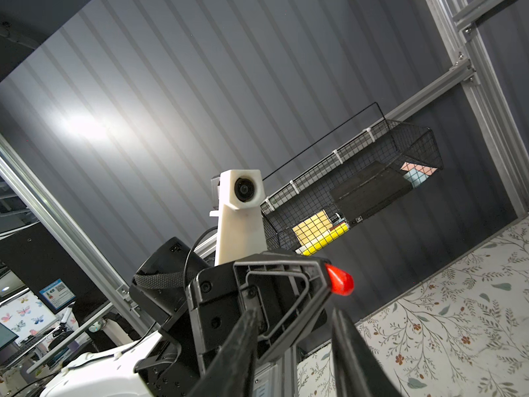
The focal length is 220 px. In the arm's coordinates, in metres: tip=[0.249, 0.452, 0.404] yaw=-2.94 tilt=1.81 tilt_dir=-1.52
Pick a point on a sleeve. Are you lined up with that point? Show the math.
Sleeve: pixel (340, 280)
Where the gripper would land if lowered vertically: below the image
Gap right in the image ~ 0.022 m
Gap up in the image ~ 0.016 m
Image right, in the arm's axes = (cos(yaw), sin(yaw)) = (cos(-2.94), sin(-2.94)) = (-0.980, -0.200)
Image up, in the arm's axes = (-sin(yaw), cos(yaw)) = (0.200, -0.980)
Move = gap right * image right + gap up * image up = 0.022 * (-0.980, -0.200) + 0.016 * (0.200, -0.980) = (-0.018, -0.020) m
New position = tip + move = (0.249, 0.452) + (-0.018, -0.020) = (0.231, 0.432) m
Distance to move = sqrt((-0.018)**2 + (-0.020)**2) = 0.027 m
Lined up (within 0.02 m)? 0.027 >= 0.02, so no
